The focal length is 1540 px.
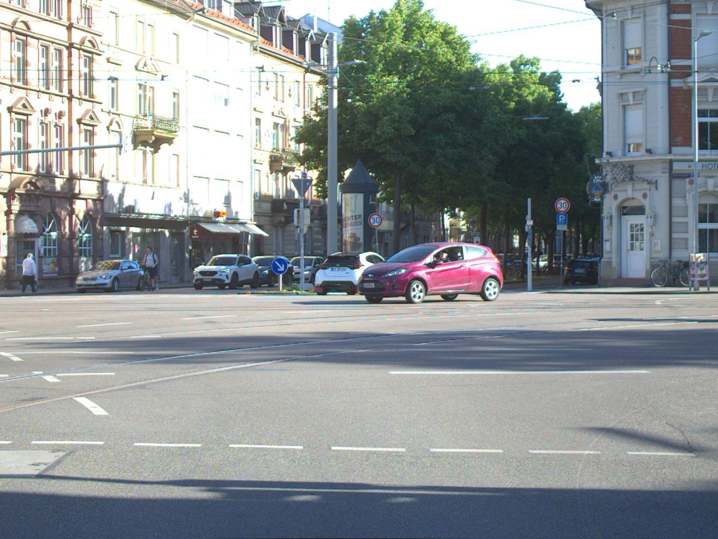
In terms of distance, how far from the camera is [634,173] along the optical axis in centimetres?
5924

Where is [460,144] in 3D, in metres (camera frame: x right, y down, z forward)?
(4.51, -5.52, 68.70)

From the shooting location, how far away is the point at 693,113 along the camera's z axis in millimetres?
57755

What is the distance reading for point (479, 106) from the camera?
233 feet

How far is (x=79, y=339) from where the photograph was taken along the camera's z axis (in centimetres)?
2251

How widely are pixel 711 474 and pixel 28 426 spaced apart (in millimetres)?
5234

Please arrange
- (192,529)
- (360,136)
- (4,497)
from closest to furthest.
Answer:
(192,529) < (4,497) < (360,136)

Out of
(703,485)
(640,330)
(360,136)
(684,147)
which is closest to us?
(703,485)

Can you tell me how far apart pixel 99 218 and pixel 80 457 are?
2631 inches

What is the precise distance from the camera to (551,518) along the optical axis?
27.9ft

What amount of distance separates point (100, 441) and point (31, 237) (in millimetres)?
59904

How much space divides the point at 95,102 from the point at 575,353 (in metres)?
57.0

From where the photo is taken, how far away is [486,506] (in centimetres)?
878

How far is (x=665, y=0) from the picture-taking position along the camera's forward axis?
58014mm

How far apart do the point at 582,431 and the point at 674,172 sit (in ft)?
153

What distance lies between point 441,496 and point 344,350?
11.3m

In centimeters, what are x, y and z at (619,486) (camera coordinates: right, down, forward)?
(163, 135, 965)

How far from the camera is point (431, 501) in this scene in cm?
891

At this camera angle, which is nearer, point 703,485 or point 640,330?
point 703,485

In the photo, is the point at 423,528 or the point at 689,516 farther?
the point at 689,516

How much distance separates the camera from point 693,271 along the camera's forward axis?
5757 centimetres

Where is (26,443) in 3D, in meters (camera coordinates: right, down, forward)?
(-2.35, 1.22, 10.80)

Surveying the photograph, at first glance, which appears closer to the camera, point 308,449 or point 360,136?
point 308,449
